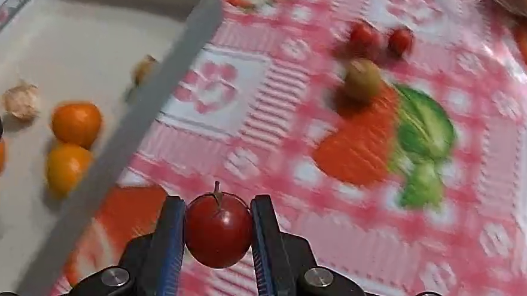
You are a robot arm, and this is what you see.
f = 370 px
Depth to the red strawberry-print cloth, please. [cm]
That's 15.0 centimeters.
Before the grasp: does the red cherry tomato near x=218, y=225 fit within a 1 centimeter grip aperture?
nope
